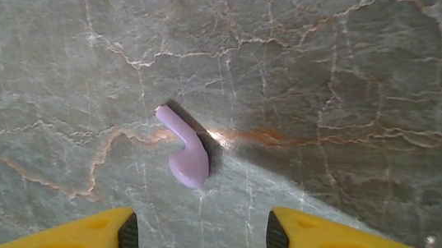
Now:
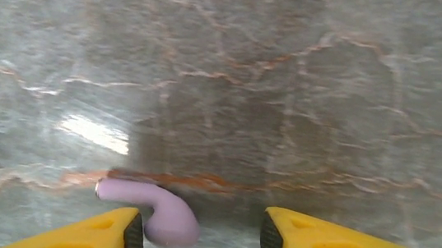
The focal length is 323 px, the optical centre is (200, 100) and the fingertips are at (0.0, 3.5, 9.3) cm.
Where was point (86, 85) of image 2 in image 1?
[170, 57]
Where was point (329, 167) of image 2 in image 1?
[378, 121]
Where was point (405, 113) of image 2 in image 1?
out of view
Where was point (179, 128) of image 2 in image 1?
[239, 88]
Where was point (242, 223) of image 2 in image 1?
[297, 176]
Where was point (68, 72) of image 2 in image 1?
[158, 48]
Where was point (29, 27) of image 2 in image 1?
[132, 16]
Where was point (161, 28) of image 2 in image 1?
[224, 5]
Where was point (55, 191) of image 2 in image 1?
[149, 145]
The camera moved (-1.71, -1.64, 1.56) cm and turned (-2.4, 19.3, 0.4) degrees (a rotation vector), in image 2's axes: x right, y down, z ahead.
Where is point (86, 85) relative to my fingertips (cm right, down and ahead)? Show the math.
Match in image 1: (170, 57)
Lens distortion: small
With the camera's turn undone = (170, 57) rotated by (2.4, -19.3, -0.4) degrees = (51, 39)
Shift in y = 39 − 85 = -46 px
Pixels from centre = 39 − 100 = -61 px
Depth = (focal length × move down − pixels from centre × move ahead) ÷ shift = (323 × (-1.64) − (-61) × 1.56) ÷ (-46) = (-529.72 − (-95.16)) ÷ (-46) = -434.56 ÷ (-46) = 9.4 cm
Right of the camera = (x − centre x) × depth ÷ focal length = (86 − 200) × 9.4 ÷ 323 = -3.3 cm
Down from the camera = (y − centre y) × depth ÷ focal length = (85 − 100) × 9.4 ÷ 323 = -0.4 cm
Offset = (right, down, depth) − fingertips = (-3.3, -0.4, 9.4) − (0.0, 3.5, 9.3) = (-3.3, -3.9, 0.1) cm
Would the fingertips close on that exact spot? no
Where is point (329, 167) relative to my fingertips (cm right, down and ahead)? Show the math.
Match in image 1: (378, 121)
Lens distortion: small
With the camera's turn undone = (378, 121) rotated by (2.4, -19.3, -0.4) degrees = (254, 105)
Shift in x = 254 − 329 = -75 px
Pixels from centre = 254 − 200 = 54 px
Depth = (focal length × move right − pixels from centre × move ahead) ÷ shift = (323 × (-1.71) − 54 × 1.56) ÷ (-75) = (-552.33 − 84.24) ÷ (-75) = -636.57 ÷ (-75) = 8.5 cm
Right of the camera = (x − centre x) × depth ÷ focal length = (329 − 200) × 8.5 ÷ 323 = 3.4 cm
Down from the camera = (y − centre y) × depth ÷ focal length = (167 − 100) × 8.5 ÷ 323 = 1.8 cm
Offset = (right, down, depth) − fingertips = (3.4, 1.8, 8.5) − (0.0, 3.5, 9.3) = (3.4, -1.7, -0.8) cm
Would the fingertips close on that exact spot? no
